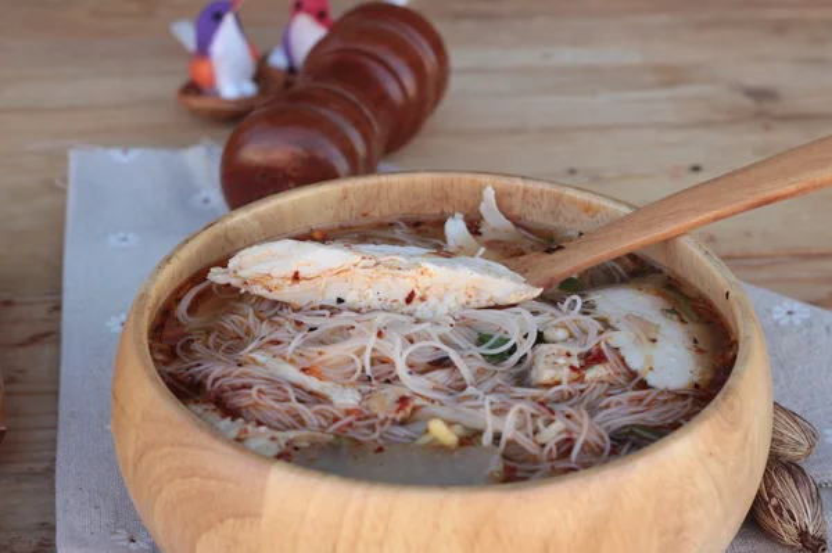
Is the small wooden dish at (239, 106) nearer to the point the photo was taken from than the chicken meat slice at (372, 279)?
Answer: no
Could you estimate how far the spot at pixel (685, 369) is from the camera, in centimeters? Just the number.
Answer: 43.1
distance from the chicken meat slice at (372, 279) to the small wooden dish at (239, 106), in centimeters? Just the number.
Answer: 28.1
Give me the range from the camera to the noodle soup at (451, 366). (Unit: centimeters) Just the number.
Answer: 43.1
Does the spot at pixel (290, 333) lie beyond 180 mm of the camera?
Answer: yes
